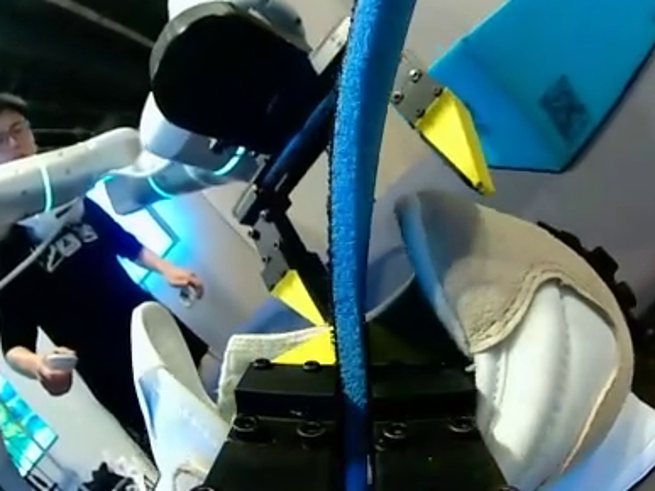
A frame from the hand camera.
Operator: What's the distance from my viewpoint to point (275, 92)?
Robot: The camera is 17.5 cm from point (275, 92).
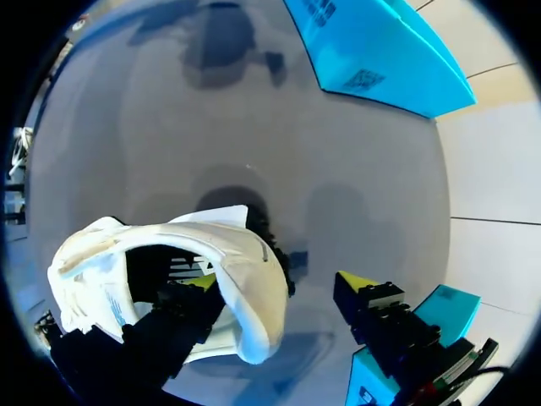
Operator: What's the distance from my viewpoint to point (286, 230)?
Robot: The camera is 17.7 cm from point (286, 230).
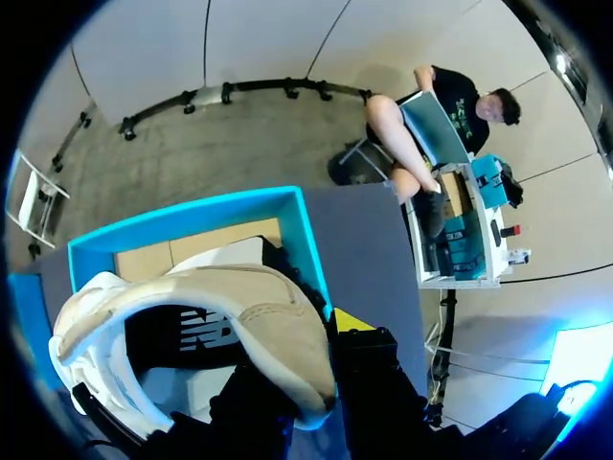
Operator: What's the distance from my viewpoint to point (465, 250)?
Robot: The camera is 105.4 cm from point (465, 250).
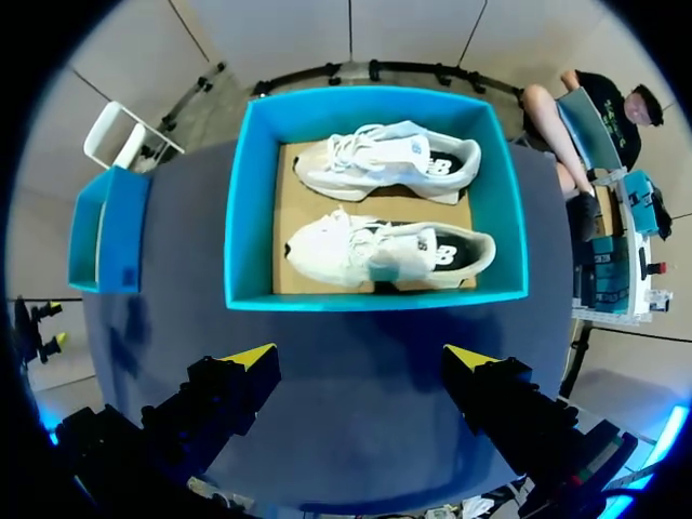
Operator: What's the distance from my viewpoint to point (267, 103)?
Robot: The camera is 25.3 cm from point (267, 103).
